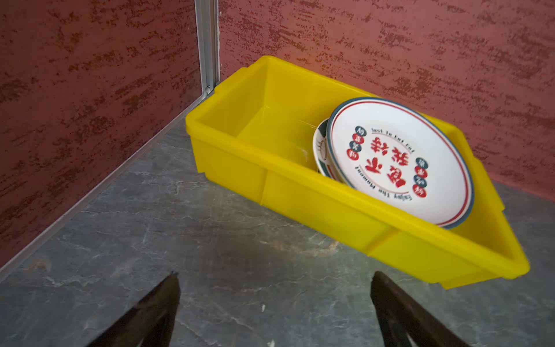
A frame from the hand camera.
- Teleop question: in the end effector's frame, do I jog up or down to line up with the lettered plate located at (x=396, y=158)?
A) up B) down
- B
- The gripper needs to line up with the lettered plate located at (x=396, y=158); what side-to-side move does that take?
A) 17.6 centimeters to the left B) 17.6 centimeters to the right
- B
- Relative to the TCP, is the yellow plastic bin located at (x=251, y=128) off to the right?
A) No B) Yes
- A
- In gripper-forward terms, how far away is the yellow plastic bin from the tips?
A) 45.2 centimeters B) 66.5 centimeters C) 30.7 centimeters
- C
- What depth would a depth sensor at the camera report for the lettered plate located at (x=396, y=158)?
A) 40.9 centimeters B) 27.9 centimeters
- B
